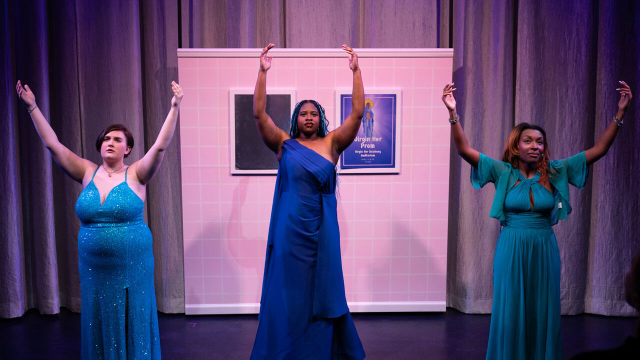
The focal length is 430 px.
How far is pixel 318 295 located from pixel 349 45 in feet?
8.02

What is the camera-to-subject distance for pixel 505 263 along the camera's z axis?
251 centimetres

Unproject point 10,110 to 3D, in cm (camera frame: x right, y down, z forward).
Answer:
(-269, -61, 375)

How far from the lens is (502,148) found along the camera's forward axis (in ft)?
13.2

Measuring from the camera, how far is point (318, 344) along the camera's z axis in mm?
2531

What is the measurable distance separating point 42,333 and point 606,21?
5.48 meters

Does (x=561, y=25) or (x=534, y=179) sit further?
(x=561, y=25)

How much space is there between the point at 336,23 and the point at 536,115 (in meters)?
2.01

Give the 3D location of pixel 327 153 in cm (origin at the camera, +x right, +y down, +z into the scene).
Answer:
(5, -16, 260)

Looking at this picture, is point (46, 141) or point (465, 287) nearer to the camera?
point (46, 141)

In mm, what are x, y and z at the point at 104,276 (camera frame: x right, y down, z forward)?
(-1173, 525, 2352)

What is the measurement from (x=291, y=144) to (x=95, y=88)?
2.36 m

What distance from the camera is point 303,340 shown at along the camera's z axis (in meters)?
2.51

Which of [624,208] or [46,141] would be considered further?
[624,208]

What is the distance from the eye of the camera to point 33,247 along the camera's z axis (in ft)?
13.1

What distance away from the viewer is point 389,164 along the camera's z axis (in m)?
3.64

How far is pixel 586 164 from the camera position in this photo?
258cm

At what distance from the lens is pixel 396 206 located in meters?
3.68

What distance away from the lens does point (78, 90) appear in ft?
12.7

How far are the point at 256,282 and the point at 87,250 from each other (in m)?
1.62

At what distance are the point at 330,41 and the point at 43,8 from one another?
2.54 metres
